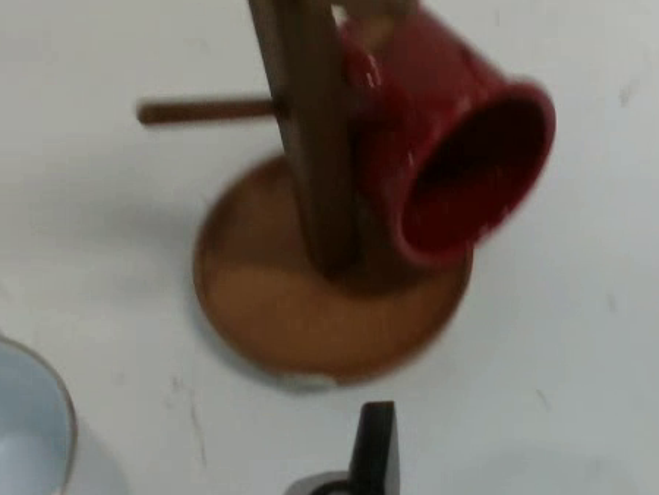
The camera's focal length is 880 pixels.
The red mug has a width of 96 millimeters.
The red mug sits 452 millimeters from the camera.
